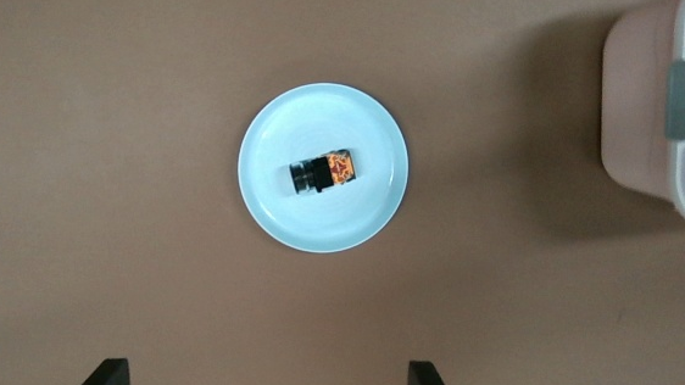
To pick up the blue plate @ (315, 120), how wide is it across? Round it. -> About 19 cm.
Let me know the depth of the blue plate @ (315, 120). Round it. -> About 52 cm.
